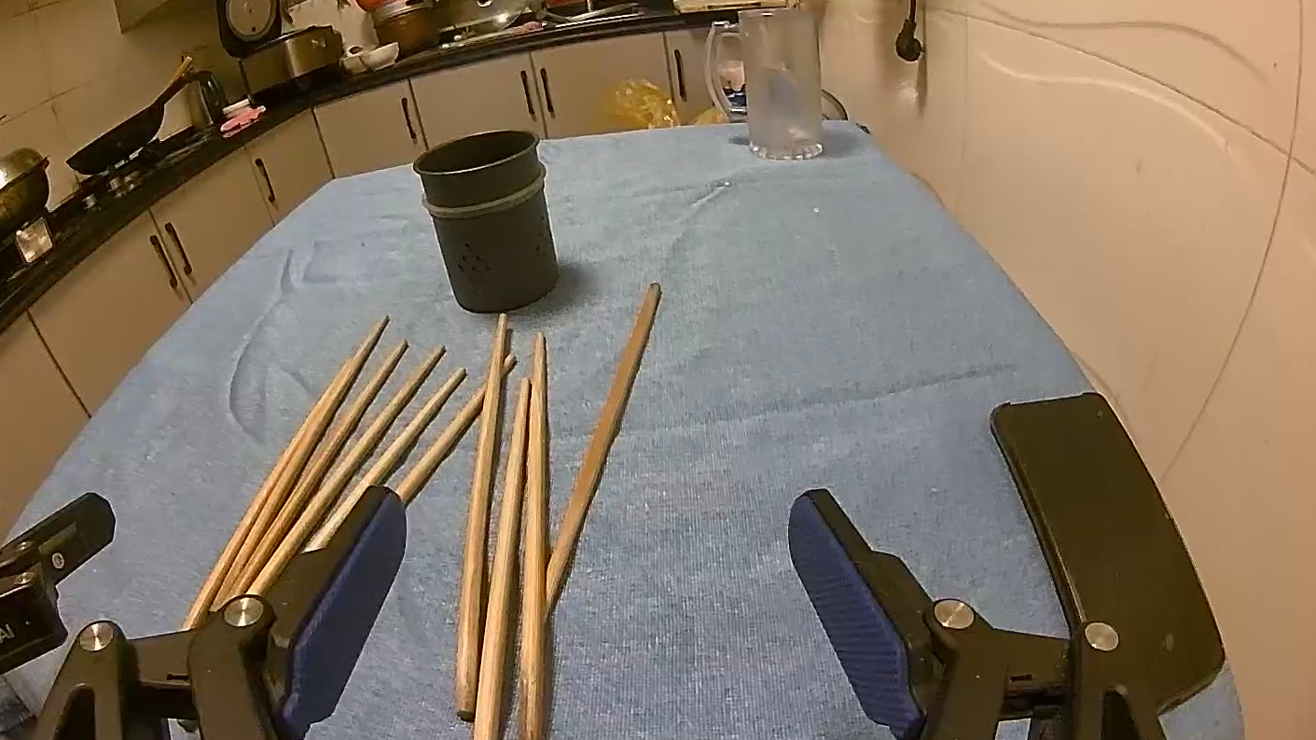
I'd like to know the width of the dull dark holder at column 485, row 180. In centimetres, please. 7.0 cm.
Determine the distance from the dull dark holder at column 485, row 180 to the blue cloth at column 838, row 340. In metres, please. 0.216 m.
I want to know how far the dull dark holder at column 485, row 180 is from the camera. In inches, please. 12.4 in.
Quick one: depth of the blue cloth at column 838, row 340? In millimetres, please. 294 mm.
